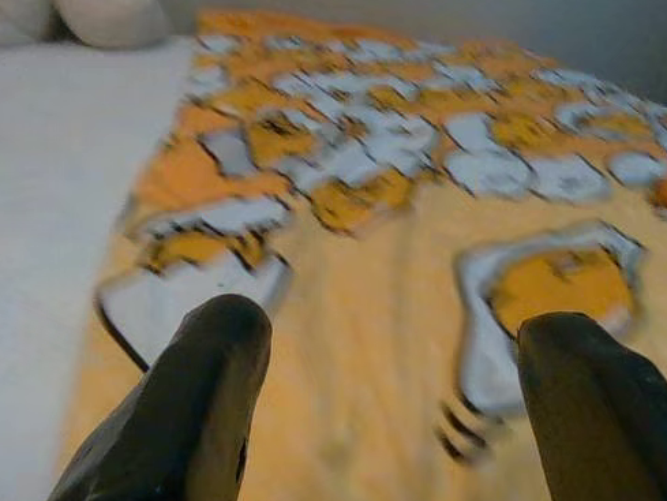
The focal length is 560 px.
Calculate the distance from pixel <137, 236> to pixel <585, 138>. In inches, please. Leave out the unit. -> 23.2
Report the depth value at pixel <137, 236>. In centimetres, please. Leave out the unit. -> 46.7
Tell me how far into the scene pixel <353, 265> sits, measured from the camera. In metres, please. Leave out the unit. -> 0.432
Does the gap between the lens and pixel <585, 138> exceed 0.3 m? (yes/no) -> Yes
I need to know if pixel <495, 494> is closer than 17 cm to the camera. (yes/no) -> No
